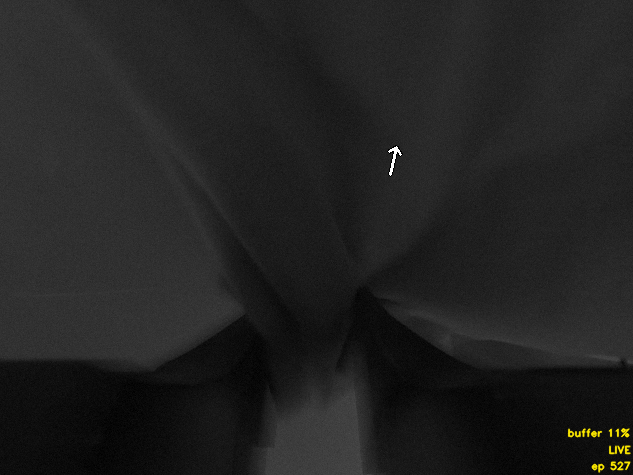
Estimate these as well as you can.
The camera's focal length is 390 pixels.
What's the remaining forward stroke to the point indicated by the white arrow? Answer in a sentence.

Looking down the gripper's axis, the fingertips are behind the point indicated by the white arrow by 0.027 metres.

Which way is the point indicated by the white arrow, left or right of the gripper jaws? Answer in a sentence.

The point indicated by the white arrow is positioned to the gripper's right.

